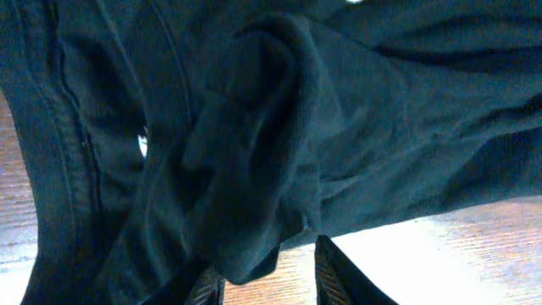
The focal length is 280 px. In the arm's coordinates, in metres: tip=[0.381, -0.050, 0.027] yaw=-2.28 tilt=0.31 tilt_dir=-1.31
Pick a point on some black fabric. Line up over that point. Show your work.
Black fabric: at (340, 115)
Where the gripper would land: (256, 208)
Gap right in the picture ≈ 0.039 m
Gap up in the picture ≈ 0.044 m
Picture right, in the arm's axes = (cos(yaw), sin(yaw)) = (cos(-2.28), sin(-2.28)) = (-0.651, -0.759)
Picture up, in the arm's axes = (-sin(yaw), cos(yaw)) = (0.759, -0.651)
Move = gap right × picture right + gap up × picture up = 0.039 × (-0.651, -0.759) + 0.044 × (0.759, -0.651) = (0.008, -0.058) m
Target = tip + move = (0.381, -0.050) + (0.008, -0.058) = (0.389, -0.108) m
Length of the move = √(0.008² + (-0.058)²) = 0.059 m
Lined up before the move (within 0.02 m)? 0.059 ≥ 0.02, so no
